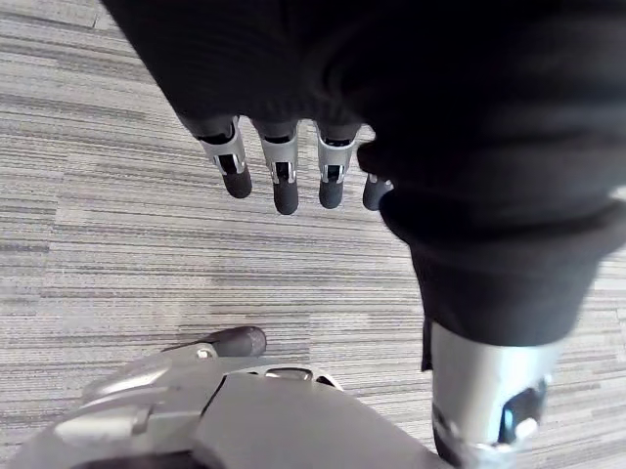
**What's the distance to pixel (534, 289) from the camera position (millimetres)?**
Estimated at 60 millimetres.

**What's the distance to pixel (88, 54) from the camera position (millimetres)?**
Estimated at 583 millimetres.

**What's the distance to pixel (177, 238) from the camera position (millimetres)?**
Estimated at 561 millimetres.

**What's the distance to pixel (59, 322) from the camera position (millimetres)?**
Estimated at 486 millimetres.

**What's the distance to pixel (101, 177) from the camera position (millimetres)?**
Estimated at 546 millimetres.

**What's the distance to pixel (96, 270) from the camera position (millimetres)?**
Estimated at 515 millimetres.

